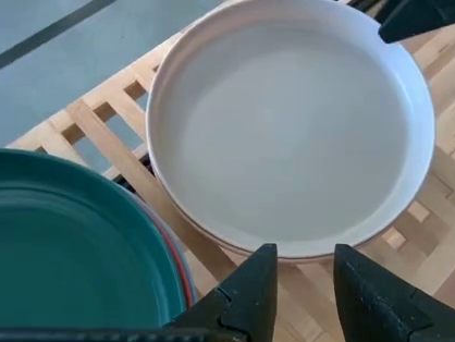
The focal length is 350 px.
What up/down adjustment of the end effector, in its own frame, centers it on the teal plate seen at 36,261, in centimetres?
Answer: 3.8 down
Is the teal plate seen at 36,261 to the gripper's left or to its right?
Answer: left
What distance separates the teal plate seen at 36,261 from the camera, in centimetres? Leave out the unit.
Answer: 18.3
